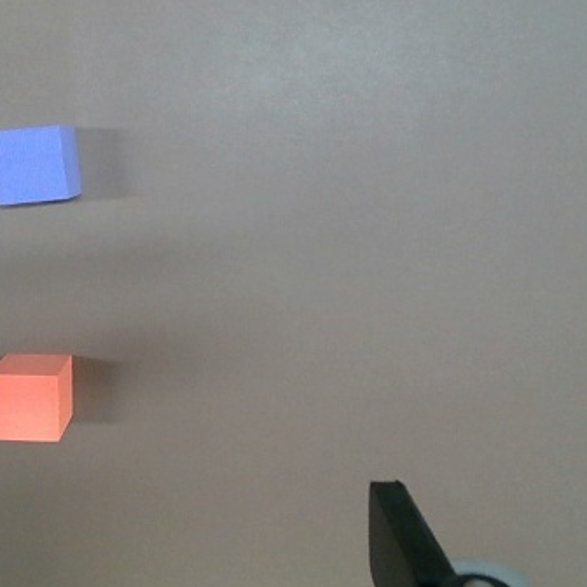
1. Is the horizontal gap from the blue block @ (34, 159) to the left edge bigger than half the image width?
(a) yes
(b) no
b
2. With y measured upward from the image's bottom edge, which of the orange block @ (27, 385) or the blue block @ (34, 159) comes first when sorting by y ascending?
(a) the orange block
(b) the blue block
a
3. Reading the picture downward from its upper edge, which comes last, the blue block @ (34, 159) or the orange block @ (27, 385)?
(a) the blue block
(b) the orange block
b
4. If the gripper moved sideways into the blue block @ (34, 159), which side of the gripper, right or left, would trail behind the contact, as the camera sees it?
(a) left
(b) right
b
